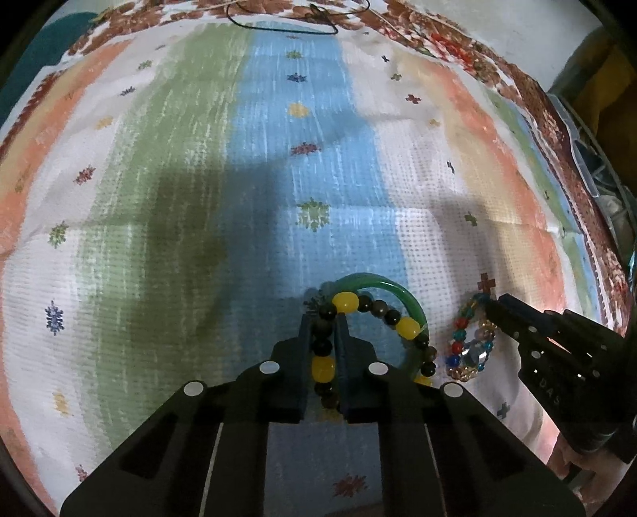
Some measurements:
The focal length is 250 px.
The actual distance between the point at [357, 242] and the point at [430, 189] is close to 8.9 centimeters.
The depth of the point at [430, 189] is 18.4 centimeters.
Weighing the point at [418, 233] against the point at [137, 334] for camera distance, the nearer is the point at [137, 334].
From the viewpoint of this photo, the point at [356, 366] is 8.3 centimeters away.
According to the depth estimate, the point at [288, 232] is 14.4 centimeters from the camera.
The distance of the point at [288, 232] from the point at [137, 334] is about 10.9 centimeters.
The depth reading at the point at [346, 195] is 16.1 centimeters.
